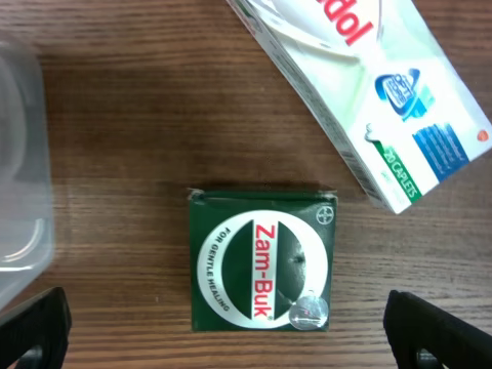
Which way must the camera pan, left or right, for the white Panadol box located at (354, 49) to leave the frame without ever passing the middle?
Answer: left
Would shoving the white Panadol box located at (354, 49) rightward bring it closer to the middle of the picture?
Answer: no
